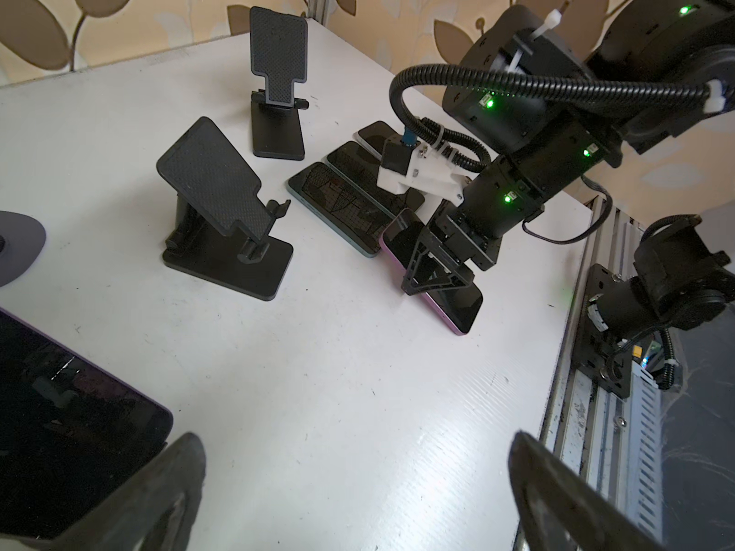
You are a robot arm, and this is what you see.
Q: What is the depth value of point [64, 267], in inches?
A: 10.7
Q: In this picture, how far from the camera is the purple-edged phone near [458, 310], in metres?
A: 0.364
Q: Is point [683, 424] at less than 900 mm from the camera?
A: yes
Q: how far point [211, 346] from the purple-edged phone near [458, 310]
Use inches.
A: 10.4
